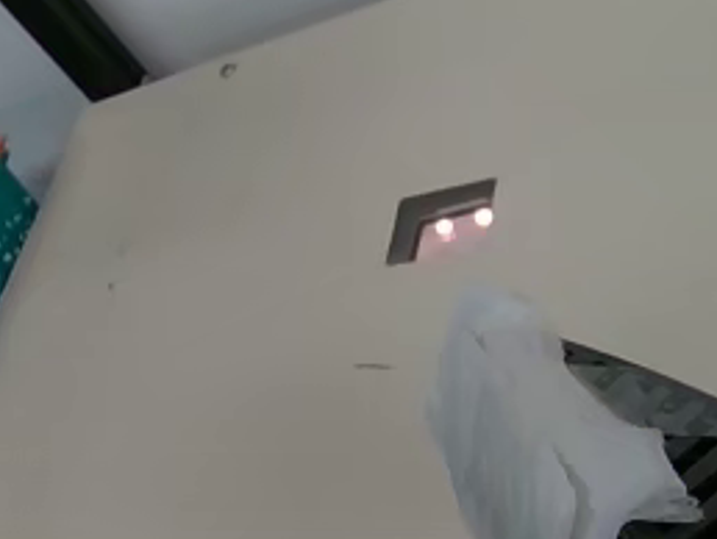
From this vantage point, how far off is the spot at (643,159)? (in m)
Roughly 0.601 metres from the viewpoint.

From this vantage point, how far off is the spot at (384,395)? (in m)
Roughly 0.588 metres from the viewpoint.

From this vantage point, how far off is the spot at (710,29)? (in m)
Roughly 0.632 metres from the viewpoint.

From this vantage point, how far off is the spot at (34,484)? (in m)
Roughly 0.688 metres from the viewpoint.

